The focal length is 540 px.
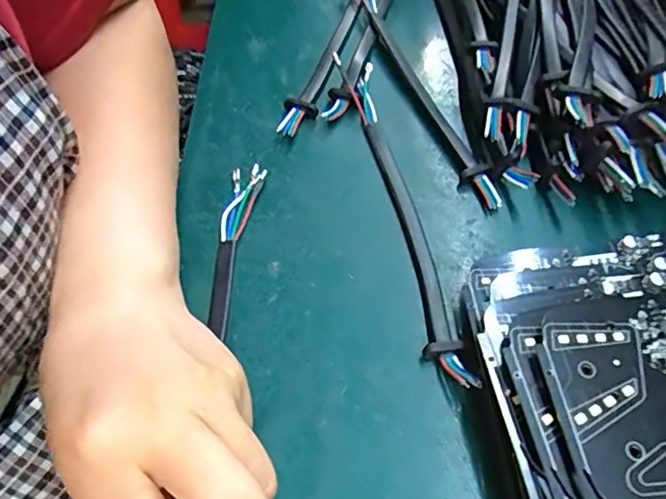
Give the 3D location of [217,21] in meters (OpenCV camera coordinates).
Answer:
(-0.076, -0.152, 0.380)

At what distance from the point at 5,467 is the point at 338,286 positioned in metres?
0.167

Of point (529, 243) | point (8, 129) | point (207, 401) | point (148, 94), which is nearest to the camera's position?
point (207, 401)

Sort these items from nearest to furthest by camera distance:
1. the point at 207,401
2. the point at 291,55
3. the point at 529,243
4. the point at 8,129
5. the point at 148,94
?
1. the point at 207,401
2. the point at 8,129
3. the point at 529,243
4. the point at 148,94
5. the point at 291,55

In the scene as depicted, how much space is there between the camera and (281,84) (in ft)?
1.137

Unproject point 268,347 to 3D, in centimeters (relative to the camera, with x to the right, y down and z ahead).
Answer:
(-2.9, 4.5, 25.0)

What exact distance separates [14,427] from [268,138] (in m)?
0.191

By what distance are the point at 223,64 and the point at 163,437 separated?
0.258 metres

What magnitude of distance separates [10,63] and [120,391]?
0.392 ft

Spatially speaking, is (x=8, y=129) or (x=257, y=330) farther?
(x=257, y=330)

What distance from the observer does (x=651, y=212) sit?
0.929 ft

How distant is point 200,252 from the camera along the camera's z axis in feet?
0.912

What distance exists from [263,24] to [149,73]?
10.2cm

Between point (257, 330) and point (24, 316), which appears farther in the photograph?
point (257, 330)

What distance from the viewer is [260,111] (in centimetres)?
33.5

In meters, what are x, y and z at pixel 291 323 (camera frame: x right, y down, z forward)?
(-0.019, 0.035, 0.257)

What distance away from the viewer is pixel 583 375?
19.0 centimetres

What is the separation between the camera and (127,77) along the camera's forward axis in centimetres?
30.1

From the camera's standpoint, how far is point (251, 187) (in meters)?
0.295

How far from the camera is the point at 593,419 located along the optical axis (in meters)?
0.181

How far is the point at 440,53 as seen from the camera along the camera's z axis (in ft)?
1.194

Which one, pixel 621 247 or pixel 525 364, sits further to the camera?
pixel 621 247

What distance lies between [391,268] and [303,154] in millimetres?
92
